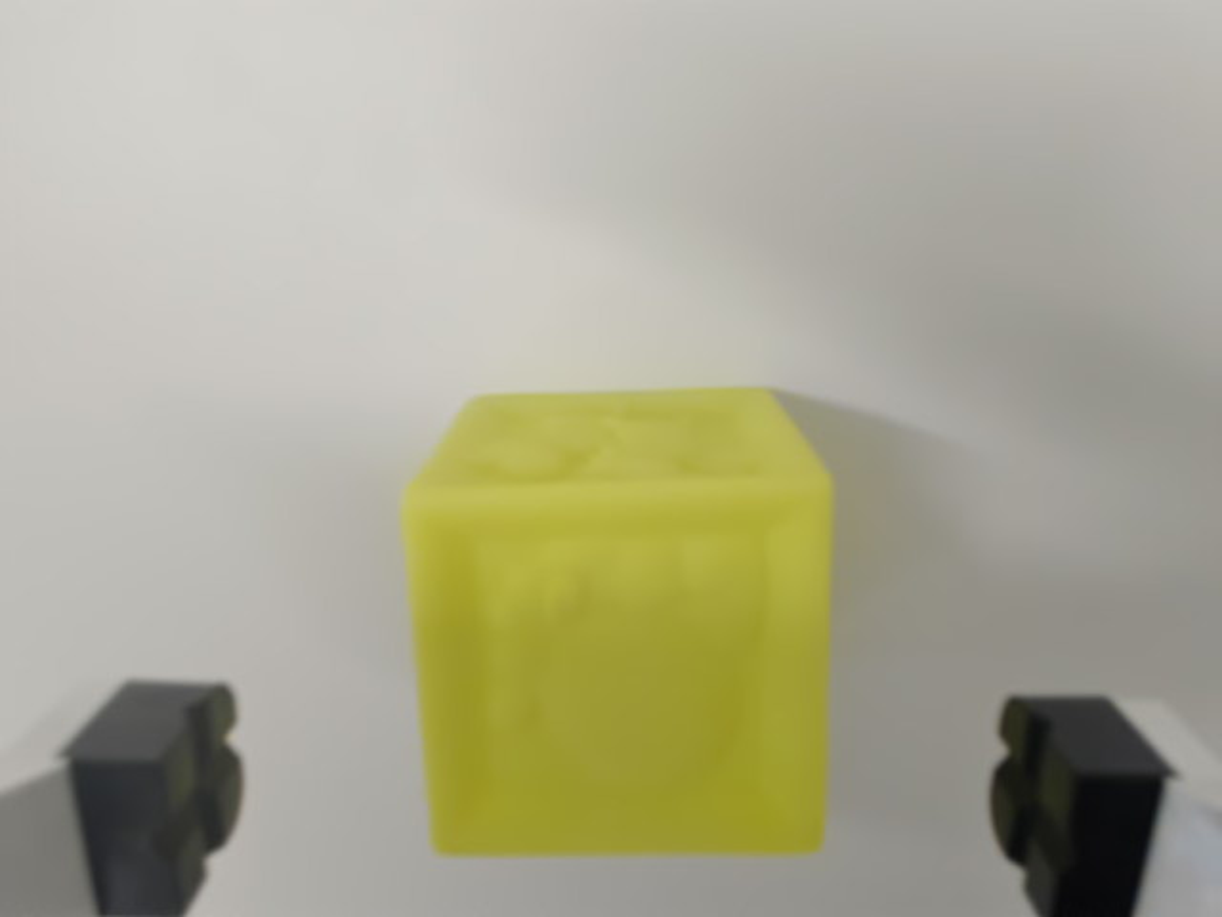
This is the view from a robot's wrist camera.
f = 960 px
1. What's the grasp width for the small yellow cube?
About 0.054 m.
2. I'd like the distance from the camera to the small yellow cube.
About 0.124 m.
